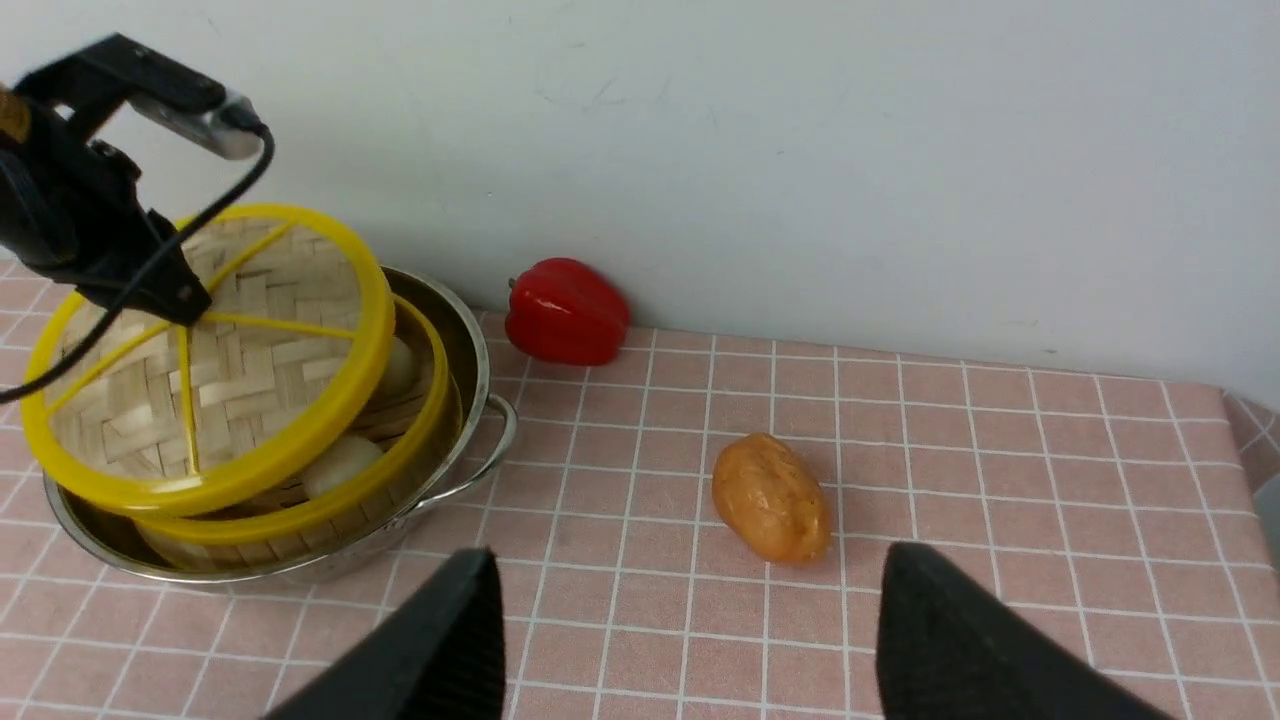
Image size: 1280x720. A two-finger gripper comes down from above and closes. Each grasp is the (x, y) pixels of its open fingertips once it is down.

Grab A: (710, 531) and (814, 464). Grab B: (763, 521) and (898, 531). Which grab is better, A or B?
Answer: A

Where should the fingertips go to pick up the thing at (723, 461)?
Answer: [[710, 524], [821, 480]]

